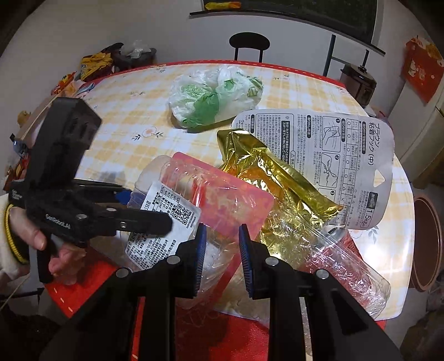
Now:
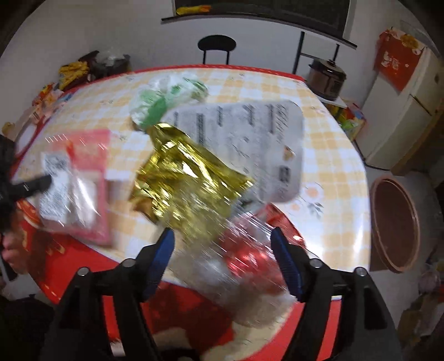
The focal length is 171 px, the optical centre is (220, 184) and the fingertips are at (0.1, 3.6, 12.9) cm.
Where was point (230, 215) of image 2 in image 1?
[319, 243]
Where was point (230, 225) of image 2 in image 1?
[320, 254]
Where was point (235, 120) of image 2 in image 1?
[325, 133]
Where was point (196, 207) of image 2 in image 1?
[286, 234]
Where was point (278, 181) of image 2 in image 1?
[364, 207]
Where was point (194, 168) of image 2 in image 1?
[273, 187]
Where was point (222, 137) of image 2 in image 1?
[309, 152]
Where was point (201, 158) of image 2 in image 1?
[284, 176]
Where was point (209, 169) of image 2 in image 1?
[290, 189]
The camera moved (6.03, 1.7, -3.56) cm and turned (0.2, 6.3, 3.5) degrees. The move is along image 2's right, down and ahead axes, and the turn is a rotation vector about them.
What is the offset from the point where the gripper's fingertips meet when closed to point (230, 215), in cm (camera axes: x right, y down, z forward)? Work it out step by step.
Same point in image 1: (319, 243)
Lens distortion: too large to triangulate
Depth ≈ 16.1 cm
Right of the camera = (x - centre x) × depth / focal length = (230 - 220) × 16.1 / 171 = 0.9 cm
Down from the camera = (y - centre y) × depth / focal length = (215 - 184) × 16.1 / 171 = 2.9 cm
From the fingertips = (right, down, depth) - fingertips = (0.9, 2.9, 16.1) - (0.1, 3.6, 12.9) = (0.8, -0.7, 3.2) cm
Would the fingertips close on that exact spot? no
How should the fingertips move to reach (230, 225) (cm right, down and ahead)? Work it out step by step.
Same point in image 1: (320, 254)
Lens distortion: too large to triangulate
Depth ≈ 15.8 cm
Right of the camera = (x - centre x) × depth / focal length = (230 - 220) × 15.8 / 171 = 0.9 cm
Down from the camera = (y - centre y) × depth / focal length = (225 - 184) × 15.8 / 171 = 3.8 cm
From the fingertips = (right, down, depth) - fingertips = (0.9, 3.8, 15.8) - (0.1, 3.6, 12.9) = (0.8, 0.2, 2.9) cm
Would the fingertips close on that exact spot? no
